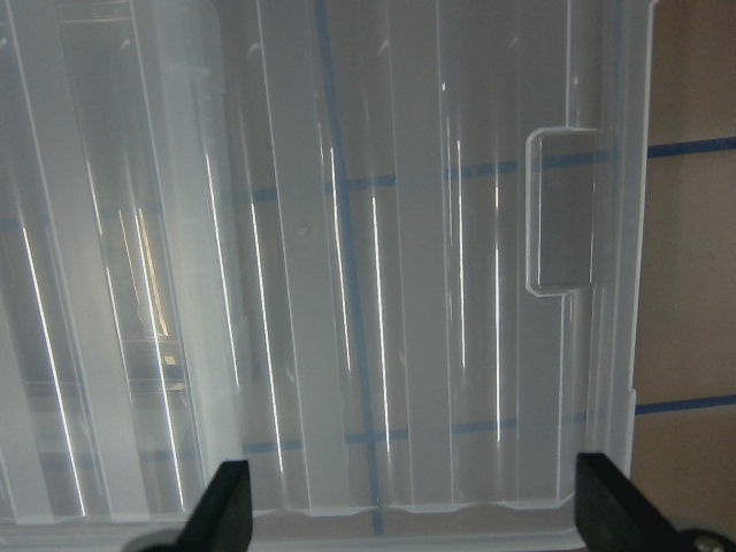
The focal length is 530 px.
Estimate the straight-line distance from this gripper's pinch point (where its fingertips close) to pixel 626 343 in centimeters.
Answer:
19.4

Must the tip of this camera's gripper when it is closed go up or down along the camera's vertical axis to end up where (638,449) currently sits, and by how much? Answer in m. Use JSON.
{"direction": "down", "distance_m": 0.110}

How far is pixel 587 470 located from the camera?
0.137m

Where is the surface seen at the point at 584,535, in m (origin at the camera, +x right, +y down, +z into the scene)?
(0.057, 0.069, 0.141)

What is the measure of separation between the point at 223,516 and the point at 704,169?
0.480 meters

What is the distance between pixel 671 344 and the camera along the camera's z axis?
490 millimetres

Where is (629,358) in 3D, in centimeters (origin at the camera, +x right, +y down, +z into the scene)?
(14.7, 4.7, 30.3)

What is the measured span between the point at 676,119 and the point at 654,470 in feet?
1.092

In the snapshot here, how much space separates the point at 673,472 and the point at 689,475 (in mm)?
17

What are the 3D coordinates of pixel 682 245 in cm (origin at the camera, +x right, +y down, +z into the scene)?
(27.3, -2.7, 46.7)

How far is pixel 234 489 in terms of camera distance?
0.129m

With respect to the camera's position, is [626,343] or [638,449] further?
[638,449]

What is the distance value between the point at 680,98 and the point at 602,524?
1.382 feet

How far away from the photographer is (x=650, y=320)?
0.484 m

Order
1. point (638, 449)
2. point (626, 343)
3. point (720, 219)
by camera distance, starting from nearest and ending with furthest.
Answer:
1. point (626, 343)
2. point (720, 219)
3. point (638, 449)

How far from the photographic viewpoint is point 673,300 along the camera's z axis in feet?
1.574

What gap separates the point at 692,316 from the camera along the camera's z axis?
1.585 ft

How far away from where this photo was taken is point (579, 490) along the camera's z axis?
0.474 feet

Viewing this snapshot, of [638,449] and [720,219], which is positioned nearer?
[720,219]

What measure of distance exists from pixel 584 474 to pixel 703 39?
0.431 meters

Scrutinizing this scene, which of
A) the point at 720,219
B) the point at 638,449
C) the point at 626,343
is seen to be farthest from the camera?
the point at 638,449

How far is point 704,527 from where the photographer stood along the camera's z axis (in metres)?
0.535

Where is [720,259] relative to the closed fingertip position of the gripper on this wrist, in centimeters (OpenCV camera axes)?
(29.7, -7.2, 31.0)

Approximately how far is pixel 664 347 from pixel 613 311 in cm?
23.7

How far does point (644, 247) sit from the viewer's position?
47.0 centimetres

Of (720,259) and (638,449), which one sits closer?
(720,259)
